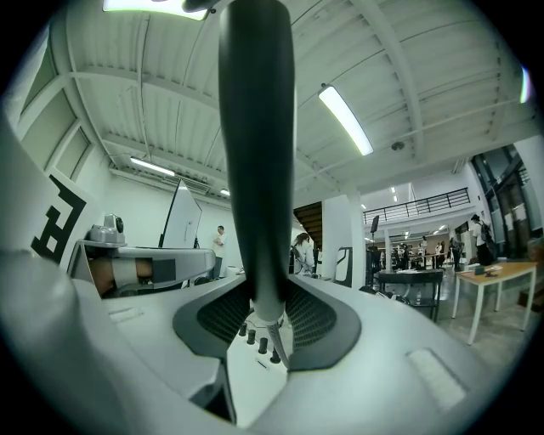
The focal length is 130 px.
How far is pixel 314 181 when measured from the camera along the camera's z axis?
2971 millimetres

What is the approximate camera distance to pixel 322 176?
96.38 inches

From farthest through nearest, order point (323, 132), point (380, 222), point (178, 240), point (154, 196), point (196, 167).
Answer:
point (380, 222), point (154, 196), point (196, 167), point (323, 132), point (178, 240)

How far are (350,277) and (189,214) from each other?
325.7cm

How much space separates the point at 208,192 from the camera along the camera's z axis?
13.291 feet

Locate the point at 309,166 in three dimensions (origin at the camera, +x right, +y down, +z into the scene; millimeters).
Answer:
(716, -862, 2214)

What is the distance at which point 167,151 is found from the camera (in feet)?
7.14

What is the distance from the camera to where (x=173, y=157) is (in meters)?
2.28

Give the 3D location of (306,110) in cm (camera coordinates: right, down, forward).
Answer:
(46.0, -132.8, 135.7)

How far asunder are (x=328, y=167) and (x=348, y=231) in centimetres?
216.8

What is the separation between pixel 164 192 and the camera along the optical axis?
3186mm

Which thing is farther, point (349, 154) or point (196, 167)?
point (196, 167)

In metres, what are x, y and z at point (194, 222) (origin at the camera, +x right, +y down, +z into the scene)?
(-1.168, 0.139, 1.790)

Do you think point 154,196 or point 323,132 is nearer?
point 323,132

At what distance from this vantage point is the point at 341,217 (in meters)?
3.35

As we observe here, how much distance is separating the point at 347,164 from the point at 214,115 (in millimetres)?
2478

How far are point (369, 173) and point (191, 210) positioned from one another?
3343mm

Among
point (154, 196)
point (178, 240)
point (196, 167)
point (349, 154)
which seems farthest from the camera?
point (154, 196)

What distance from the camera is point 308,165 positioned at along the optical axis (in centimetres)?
218.9

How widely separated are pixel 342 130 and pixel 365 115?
406 millimetres

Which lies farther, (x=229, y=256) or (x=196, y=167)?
(x=229, y=256)

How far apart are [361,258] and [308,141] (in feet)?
7.57

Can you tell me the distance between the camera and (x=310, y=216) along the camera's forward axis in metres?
4.18
